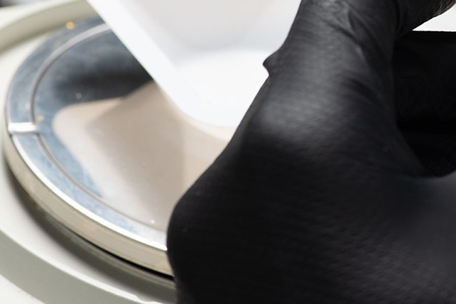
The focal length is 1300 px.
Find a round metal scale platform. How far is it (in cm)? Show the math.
Location: (104, 143)
Opposite edges: (42, 43), (167, 273)
Size in the image = sqrt((167 - 42)^2 + (273 - 43)^2) = 262 px
True size ≈ 8.5 cm
Distance = focal length * true size / size in the image = 1300 * 8.5 / 262 = 42.2 cm
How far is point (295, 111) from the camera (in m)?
0.35
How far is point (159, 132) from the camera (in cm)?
42.9
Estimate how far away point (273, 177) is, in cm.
34.5
